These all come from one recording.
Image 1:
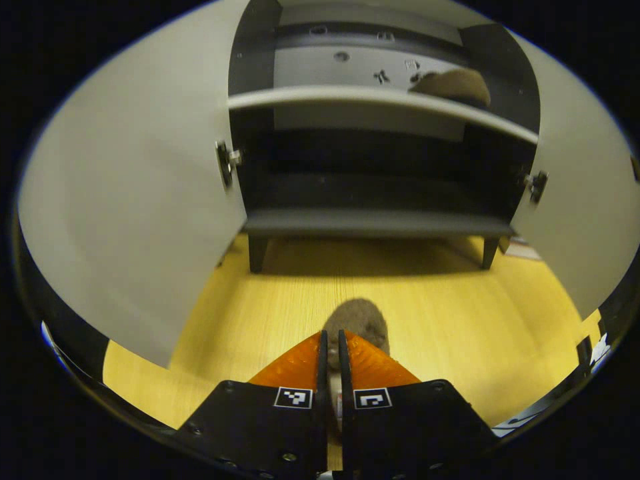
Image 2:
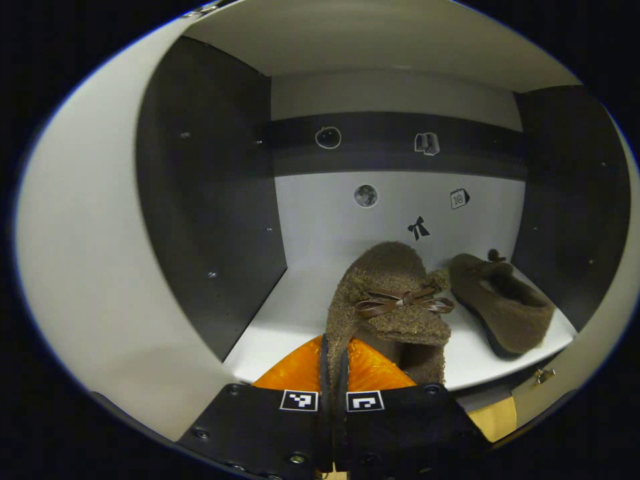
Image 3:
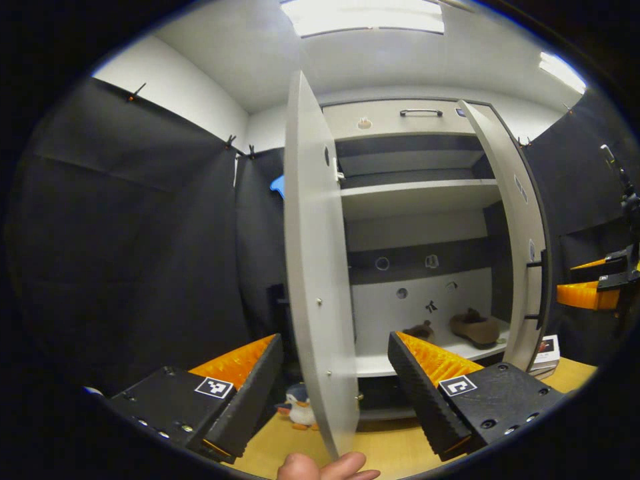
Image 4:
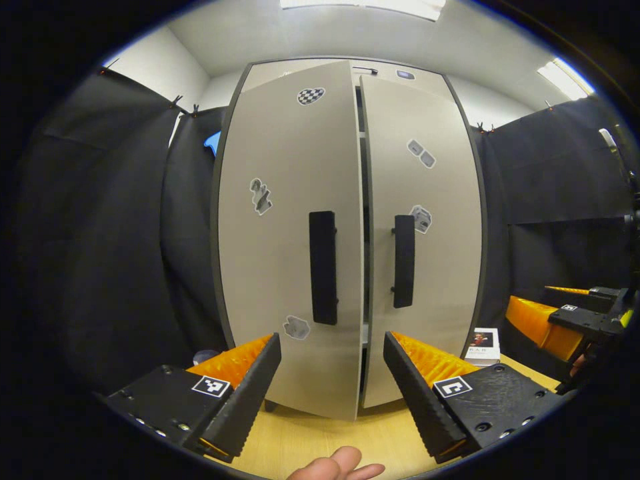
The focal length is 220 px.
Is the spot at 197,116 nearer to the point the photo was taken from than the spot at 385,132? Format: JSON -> {"result": false}
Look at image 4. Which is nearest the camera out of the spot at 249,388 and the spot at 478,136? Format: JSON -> {"result": "spot at 249,388"}
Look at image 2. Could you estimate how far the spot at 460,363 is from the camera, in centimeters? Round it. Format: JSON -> {"result_cm": 15}
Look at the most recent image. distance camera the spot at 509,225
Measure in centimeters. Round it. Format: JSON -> {"result_cm": 86}
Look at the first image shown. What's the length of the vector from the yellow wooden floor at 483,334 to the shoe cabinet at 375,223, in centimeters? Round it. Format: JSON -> {"result_cm": 25}
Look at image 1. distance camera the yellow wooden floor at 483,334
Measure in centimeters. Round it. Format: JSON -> {"result_cm": 21}
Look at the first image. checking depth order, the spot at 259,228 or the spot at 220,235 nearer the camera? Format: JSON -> {"result": "spot at 220,235"}
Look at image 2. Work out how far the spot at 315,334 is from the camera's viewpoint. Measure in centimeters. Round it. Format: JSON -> {"result_cm": 24}
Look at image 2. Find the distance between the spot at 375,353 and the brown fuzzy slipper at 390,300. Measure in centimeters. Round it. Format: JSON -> {"result_cm": 4}
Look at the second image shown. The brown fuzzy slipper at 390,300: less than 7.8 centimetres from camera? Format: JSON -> {"result": false}
